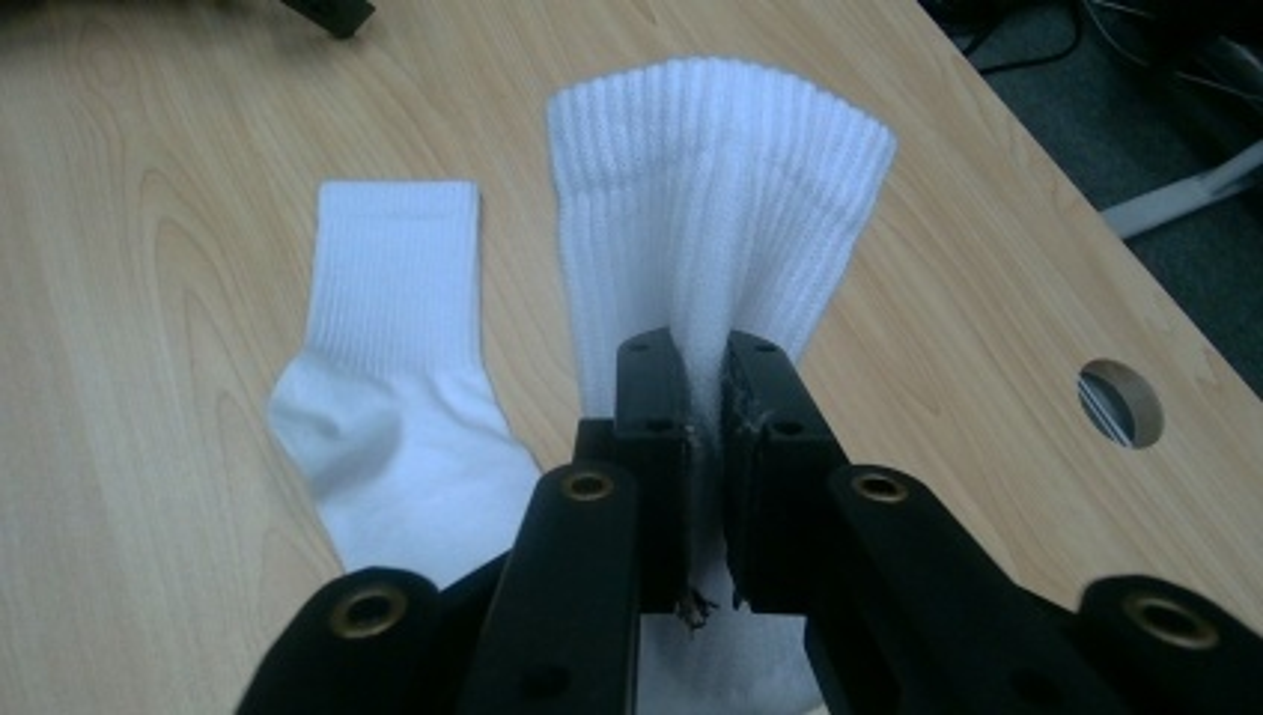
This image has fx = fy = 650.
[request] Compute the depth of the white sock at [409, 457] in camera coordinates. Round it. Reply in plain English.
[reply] Approximately 26 centimetres.
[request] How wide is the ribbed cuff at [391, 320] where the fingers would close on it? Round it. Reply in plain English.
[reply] Best guess: 7 centimetres.
